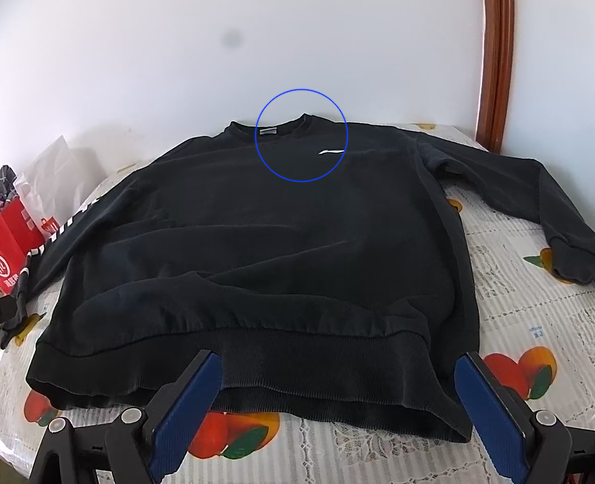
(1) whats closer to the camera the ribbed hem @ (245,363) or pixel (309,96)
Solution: The ribbed hem @ (245,363).
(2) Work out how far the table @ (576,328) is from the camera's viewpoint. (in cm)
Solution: Approx. 18.7 centimetres.
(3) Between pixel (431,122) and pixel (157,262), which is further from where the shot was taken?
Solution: Pixel (431,122).
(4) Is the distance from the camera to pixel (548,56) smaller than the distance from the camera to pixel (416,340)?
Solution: No.
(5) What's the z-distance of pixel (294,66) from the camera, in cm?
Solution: Approx. 58.4 centimetres.
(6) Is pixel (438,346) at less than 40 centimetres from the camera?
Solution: Yes.
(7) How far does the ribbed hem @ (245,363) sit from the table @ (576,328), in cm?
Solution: Approx. 30.9 centimetres.
